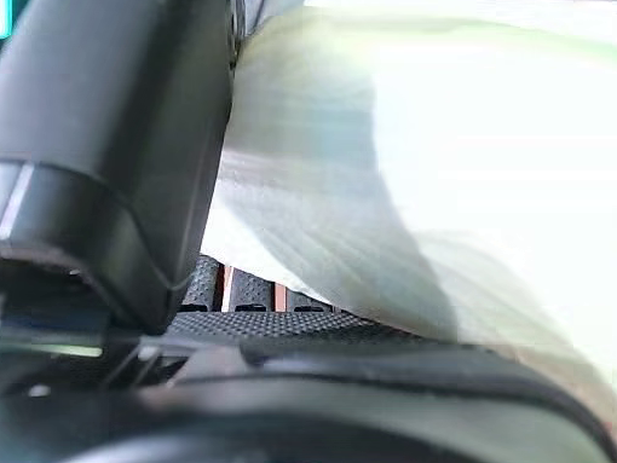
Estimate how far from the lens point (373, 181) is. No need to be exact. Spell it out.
Eight centimetres.

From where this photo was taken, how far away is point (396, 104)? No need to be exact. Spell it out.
Eight centimetres.

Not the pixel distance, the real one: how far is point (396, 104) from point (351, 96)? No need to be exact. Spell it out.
One centimetre.

